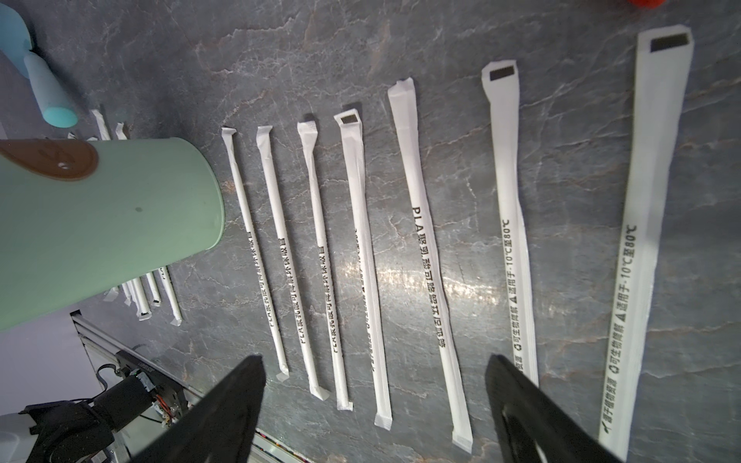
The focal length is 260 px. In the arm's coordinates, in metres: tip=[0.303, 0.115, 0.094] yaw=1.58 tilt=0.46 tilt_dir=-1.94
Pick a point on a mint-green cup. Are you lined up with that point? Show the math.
Mint-green cup: at (91, 232)
Going straight down, the gripper lands at: (424, 277)
Offset right in the picture ≈ -0.196 m
Offset up in the picture ≈ 0.023 m
Picture right, in the arm's axes = (cos(yaw), sin(yaw)) = (cos(1.58), sin(1.58)) = (-0.009, 1.000)
Picture up, in the arm's axes = (-sin(yaw), cos(yaw)) = (-1.000, -0.009)
Move = offset right × picture right + offset up × picture up = -0.196 × (-0.009, 1.000) + 0.023 × (-1.000, -0.009) = (-0.021, -0.196) m
New position = tip + move = (0.303, 0.115) + (-0.021, -0.196) = (0.282, -0.081) m
Length of the move = √((-0.021)² + (-0.196)²) = 0.197 m
Lined up (within 0.02 m)? 0.197 ≥ 0.02, so no
